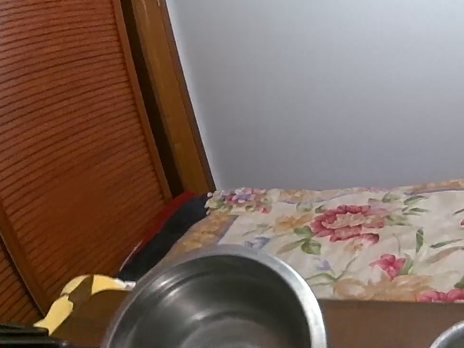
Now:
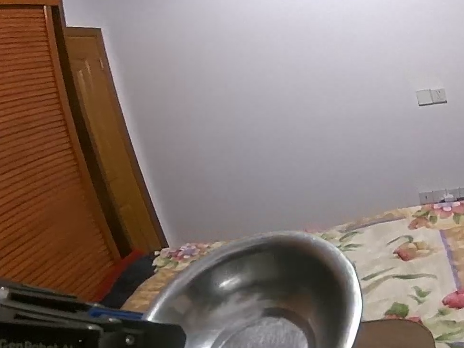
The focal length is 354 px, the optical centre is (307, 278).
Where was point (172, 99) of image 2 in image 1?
[233, 40]
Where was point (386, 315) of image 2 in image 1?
[456, 288]
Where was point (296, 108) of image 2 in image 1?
[363, 62]
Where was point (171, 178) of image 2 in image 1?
[225, 119]
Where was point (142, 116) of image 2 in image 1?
[199, 55]
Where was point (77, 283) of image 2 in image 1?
[125, 220]
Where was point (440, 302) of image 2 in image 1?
out of view
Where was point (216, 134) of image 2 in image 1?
[277, 79]
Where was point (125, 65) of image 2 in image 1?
[183, 3]
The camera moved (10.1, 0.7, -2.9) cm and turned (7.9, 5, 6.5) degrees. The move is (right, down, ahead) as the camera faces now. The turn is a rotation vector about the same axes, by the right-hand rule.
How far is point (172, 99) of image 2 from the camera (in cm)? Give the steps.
Match in image 1: (233, 40)
Lens distortion: too large to triangulate
Depth ≈ 197.0 cm
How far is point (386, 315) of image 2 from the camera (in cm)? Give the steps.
Match in image 1: (456, 288)
Lens distortion: too large to triangulate
Depth ≈ 83.7 cm
